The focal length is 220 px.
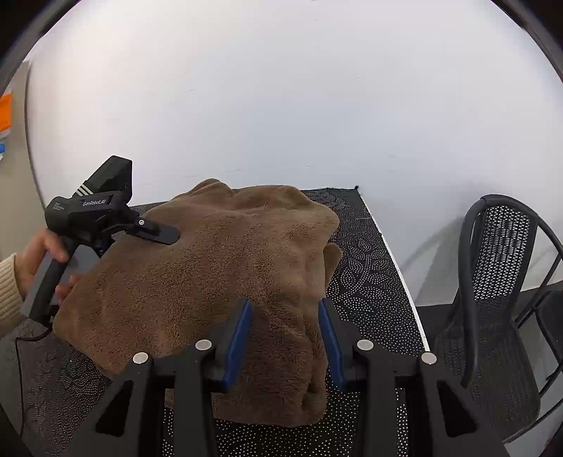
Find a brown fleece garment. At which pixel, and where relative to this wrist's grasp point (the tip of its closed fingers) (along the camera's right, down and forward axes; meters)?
(229, 264), offset (-0.039, -0.020, 0.013)

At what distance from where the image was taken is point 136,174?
1.520ft

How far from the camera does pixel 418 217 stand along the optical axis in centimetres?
47.7

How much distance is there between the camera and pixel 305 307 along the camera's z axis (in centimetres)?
12.5

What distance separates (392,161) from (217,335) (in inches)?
18.89

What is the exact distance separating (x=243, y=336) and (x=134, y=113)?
0.588 meters

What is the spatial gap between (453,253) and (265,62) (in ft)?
2.352

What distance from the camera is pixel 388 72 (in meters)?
0.314

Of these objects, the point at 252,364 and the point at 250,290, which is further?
the point at 250,290

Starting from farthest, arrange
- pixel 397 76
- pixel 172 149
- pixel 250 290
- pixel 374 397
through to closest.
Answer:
pixel 172 149
pixel 397 76
pixel 250 290
pixel 374 397

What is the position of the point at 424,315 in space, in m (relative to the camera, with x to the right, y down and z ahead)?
(0.403, 0.221, 0.507)

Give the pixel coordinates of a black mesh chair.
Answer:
(500, 299)

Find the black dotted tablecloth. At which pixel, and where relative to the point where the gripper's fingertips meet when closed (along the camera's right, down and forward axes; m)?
(369, 281), offset (0.086, 0.007, 0.080)

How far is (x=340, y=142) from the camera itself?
1.345ft

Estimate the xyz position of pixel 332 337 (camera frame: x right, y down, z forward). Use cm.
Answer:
(1.8, 3.8, 7.7)

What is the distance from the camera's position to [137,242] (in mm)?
150

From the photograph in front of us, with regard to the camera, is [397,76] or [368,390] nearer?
[368,390]

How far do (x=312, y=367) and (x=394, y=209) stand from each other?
18.72 inches

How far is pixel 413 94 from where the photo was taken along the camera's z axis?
1.078 ft

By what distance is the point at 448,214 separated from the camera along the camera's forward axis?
0.461m
